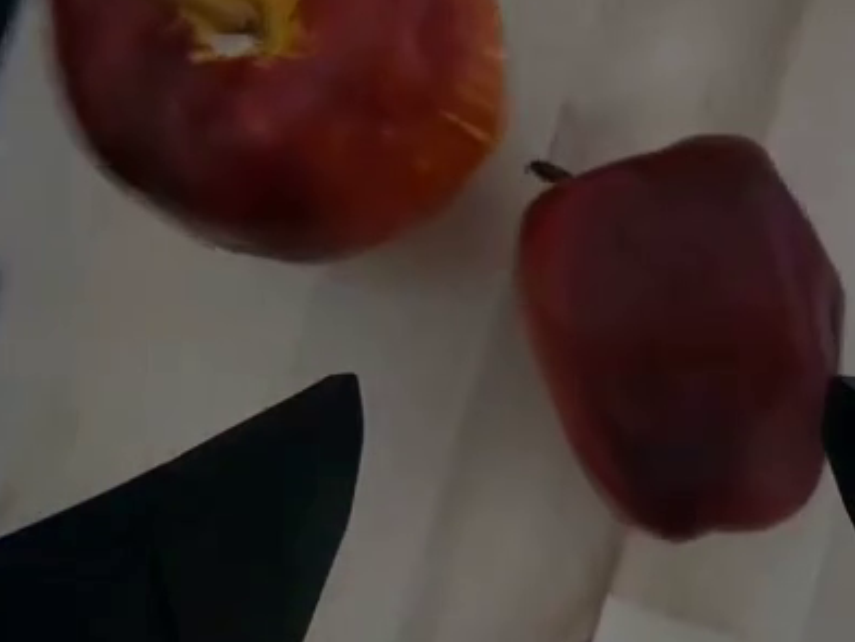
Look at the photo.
Sideways and up-down adjustment to point the claw at the dark maroon apple at (679, 331)?
Move the gripper 1.3 centimetres right and 0.9 centimetres up.

the 3d offset from hand to the red-and-yellow apple at (268, 72) in hand frame
Head 4.8 centimetres left, 4.9 centimetres up and 0.8 centimetres forward.

How far in front of the tool tip does the dark maroon apple at (679, 331) sit along the approach axis, ignoring sideways offset?
Looks like 0.7 centimetres.

